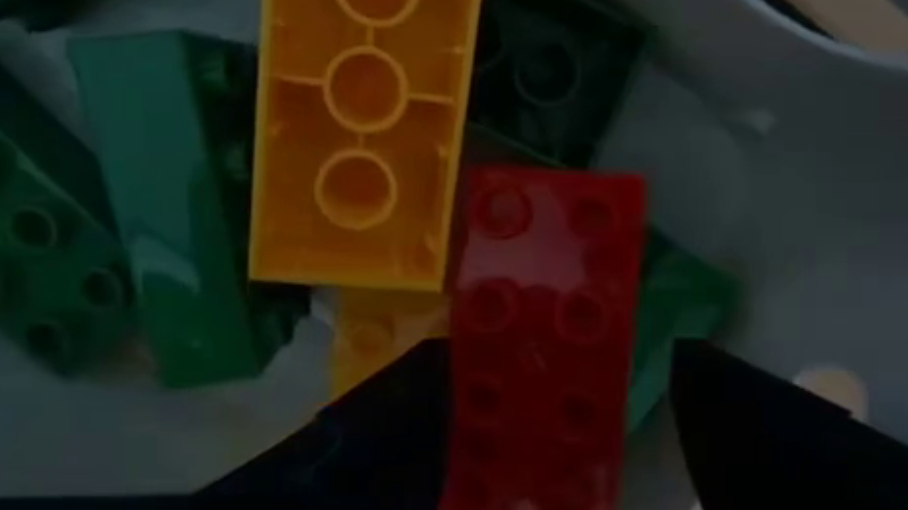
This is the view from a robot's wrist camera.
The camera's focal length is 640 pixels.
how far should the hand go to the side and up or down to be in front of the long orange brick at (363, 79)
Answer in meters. Jog 0.033 m left and 0.047 m up.
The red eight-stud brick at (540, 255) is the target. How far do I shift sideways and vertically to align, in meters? The offset is 0.005 m left and 0.018 m up.
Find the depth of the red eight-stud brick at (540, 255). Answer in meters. Close to 0.108 m.
